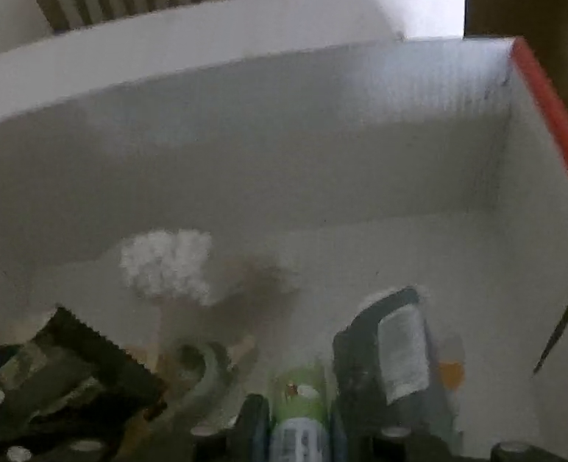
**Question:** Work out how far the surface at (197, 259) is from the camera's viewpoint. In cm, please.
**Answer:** 21.6 cm

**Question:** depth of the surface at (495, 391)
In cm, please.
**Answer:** 22.3 cm

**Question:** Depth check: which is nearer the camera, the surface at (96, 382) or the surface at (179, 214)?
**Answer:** the surface at (96, 382)

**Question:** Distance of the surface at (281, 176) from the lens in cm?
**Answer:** 26.9 cm

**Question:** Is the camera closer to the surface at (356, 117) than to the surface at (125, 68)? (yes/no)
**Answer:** yes

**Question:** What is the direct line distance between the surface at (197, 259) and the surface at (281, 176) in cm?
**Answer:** 7.3 cm

